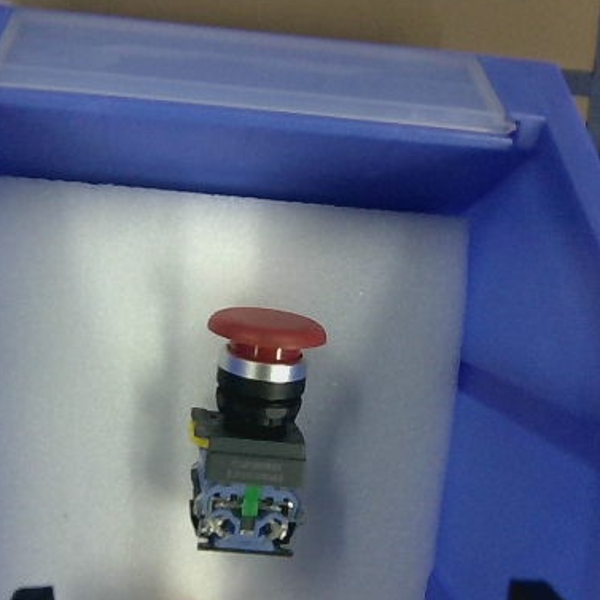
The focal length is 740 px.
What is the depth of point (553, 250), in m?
0.215
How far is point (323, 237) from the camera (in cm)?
26.1
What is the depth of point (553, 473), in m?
0.209
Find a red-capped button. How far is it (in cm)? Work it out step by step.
Pixel: (268, 335)
Opposite edges: (209, 327), (324, 343)
Size in pixels = √((324 − 209)² + (343 − 327)²) = 116 px
Real size ≈ 3.6 cm
Distance = focal length × real size / size in pixels = 740 × 3.6 / 116 = 23.0 cm
